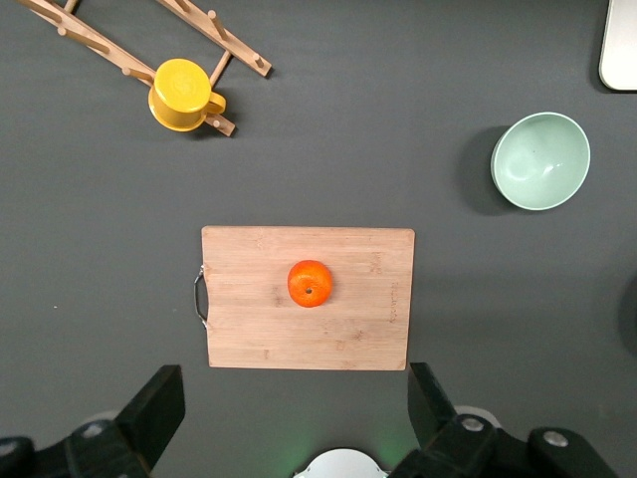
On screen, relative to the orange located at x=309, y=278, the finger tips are lower.
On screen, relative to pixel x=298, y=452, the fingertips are higher.
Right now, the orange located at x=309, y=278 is 39.0 cm from the gripper tips.
